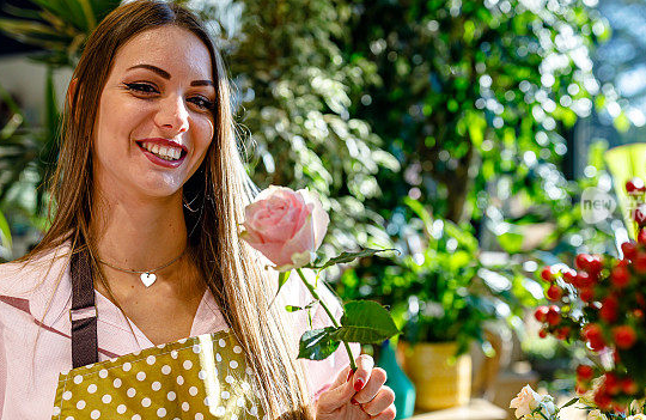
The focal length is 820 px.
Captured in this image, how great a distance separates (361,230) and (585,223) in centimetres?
95

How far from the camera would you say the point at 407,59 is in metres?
3.09

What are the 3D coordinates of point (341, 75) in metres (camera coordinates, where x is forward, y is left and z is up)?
(2.78, -0.06, 0.46)

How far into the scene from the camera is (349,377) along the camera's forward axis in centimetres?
129

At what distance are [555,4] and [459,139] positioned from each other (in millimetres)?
627

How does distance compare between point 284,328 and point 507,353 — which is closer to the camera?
point 284,328

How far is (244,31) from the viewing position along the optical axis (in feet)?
8.87

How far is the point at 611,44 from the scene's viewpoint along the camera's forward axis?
3.35 meters

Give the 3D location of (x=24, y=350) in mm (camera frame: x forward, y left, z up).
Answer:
(1263, 450, -212)

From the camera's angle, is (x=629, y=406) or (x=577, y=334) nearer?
(x=577, y=334)

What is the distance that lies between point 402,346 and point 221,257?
155cm

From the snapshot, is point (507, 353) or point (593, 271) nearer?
point (593, 271)

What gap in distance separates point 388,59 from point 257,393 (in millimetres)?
2044

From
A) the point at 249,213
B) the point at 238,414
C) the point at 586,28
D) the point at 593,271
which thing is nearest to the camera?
the point at 593,271

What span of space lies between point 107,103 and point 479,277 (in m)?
1.71

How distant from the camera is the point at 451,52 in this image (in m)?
3.13

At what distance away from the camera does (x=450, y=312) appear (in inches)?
108

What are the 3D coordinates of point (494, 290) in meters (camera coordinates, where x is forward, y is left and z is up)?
(2.71, -0.58, -0.27)

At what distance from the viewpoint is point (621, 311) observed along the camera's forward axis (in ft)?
2.07

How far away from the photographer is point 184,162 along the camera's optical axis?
4.40ft

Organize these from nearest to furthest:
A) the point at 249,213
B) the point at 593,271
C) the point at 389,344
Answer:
1. the point at 593,271
2. the point at 249,213
3. the point at 389,344

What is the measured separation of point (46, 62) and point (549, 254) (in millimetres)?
1851

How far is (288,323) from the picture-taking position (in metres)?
1.45
